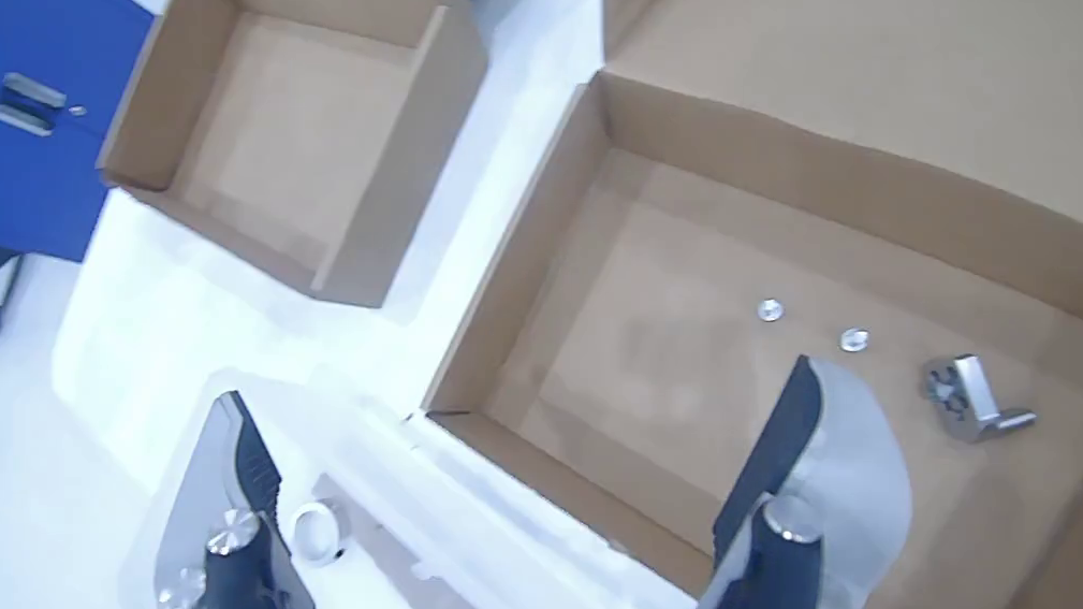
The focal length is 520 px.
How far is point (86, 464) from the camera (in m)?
1.72
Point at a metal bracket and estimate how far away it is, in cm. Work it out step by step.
Position in the image: (972, 394)
Edges: (945, 428), (989, 385)
Size in pixels = sqrt((989 - 945)^2 + (428 - 385)^2) = 62 px
Real size ≈ 2.9 cm
Depth = focal length * real size / size in pixels = 520 * 2.9 / 62 = 24.3 cm
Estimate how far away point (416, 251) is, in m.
0.40
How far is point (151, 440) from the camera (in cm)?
48.9
